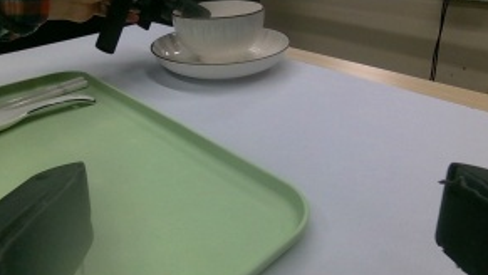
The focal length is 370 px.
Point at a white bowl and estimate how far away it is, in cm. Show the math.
Position in the image: (217, 37)
Endpoints: (175, 31), (260, 31)
Apparent span = 260 − 175 = 85 px
True span ≈ 10.2 cm
Distance from the camera = focal length × true span ÷ apparent span = 370 × 10.2 ÷ 85 = 44.4 cm
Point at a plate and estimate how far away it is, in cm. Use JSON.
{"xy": [240, 71], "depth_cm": 41.2}
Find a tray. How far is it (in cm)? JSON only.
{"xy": [200, 218], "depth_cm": 23.4}
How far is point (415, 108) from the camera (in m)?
0.362
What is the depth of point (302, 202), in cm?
22.8
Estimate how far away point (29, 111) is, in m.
0.359
